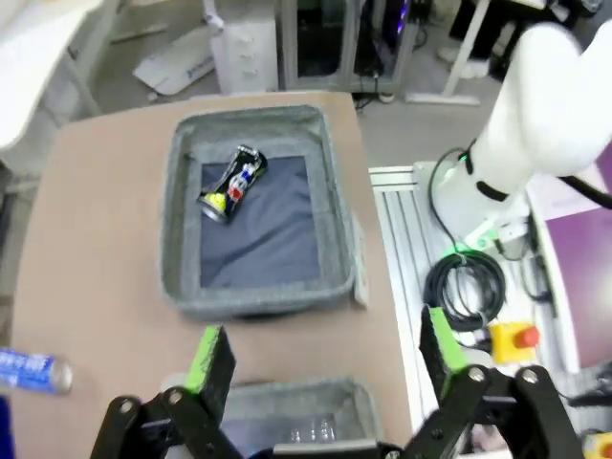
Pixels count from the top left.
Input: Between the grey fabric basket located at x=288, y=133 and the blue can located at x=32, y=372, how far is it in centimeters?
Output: Approx. 52 centimetres.
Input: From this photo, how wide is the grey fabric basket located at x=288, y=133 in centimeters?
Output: Approx. 22 centimetres.
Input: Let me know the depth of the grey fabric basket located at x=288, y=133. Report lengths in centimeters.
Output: Approx. 53 centimetres.
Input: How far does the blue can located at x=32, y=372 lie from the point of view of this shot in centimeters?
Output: Approx. 34 centimetres.
